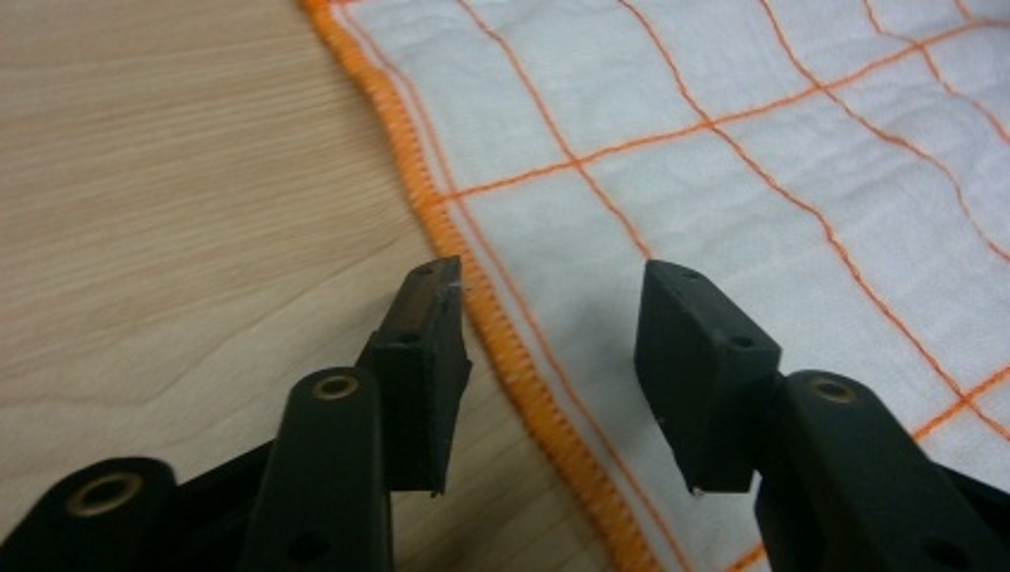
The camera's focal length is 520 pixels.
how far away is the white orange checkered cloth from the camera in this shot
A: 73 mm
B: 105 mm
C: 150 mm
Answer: C: 150 mm
